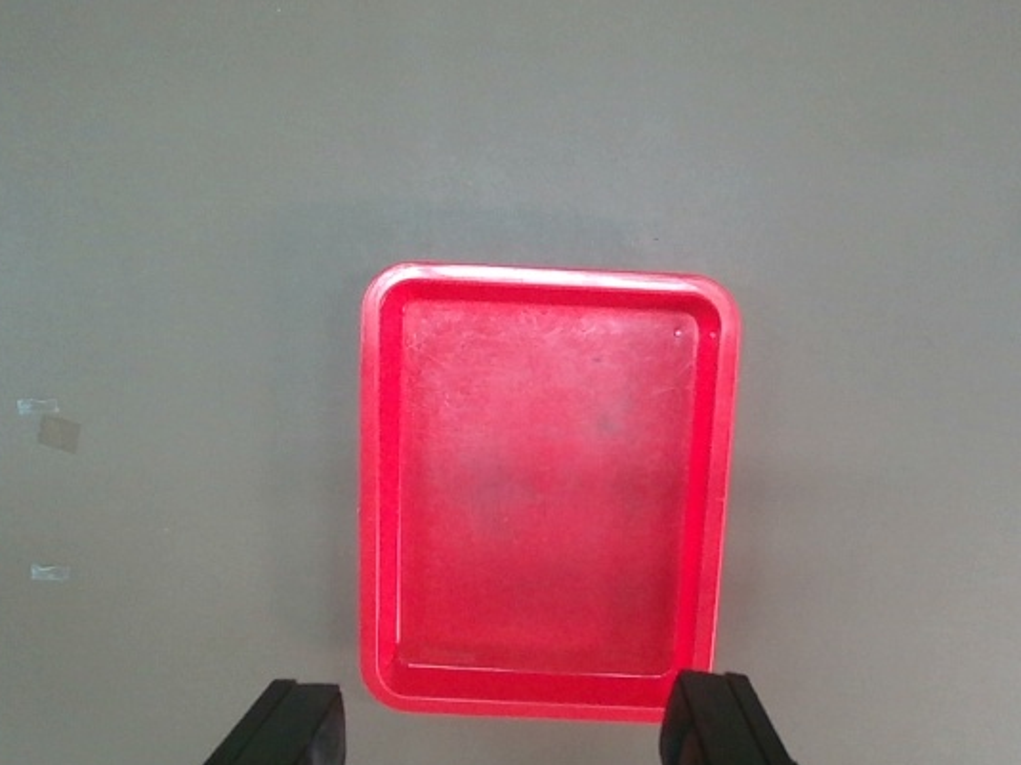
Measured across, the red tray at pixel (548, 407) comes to 10.4 inches.
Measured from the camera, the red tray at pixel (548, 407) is 21.7 inches away.
